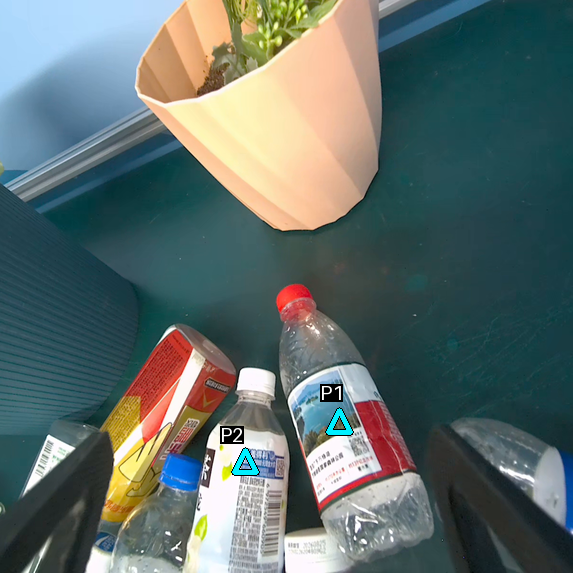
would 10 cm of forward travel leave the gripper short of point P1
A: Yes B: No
B
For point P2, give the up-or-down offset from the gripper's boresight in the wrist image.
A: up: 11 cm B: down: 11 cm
B
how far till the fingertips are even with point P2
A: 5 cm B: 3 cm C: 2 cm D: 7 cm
D
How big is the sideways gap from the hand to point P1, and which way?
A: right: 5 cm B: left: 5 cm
A
